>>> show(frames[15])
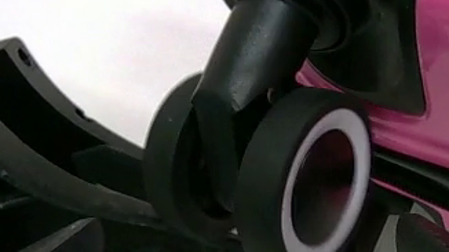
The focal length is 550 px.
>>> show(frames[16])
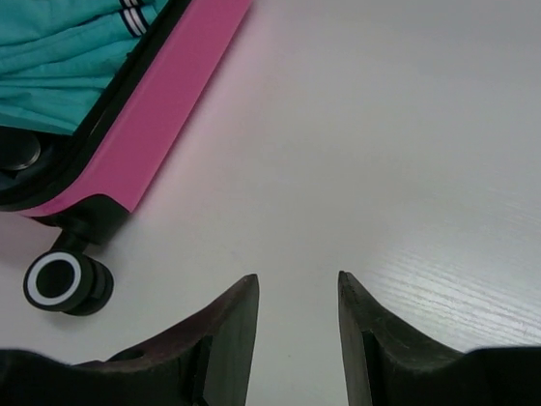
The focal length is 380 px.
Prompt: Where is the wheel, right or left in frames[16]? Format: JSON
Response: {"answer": "left"}

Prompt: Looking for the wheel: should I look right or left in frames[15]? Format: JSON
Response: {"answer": "right"}

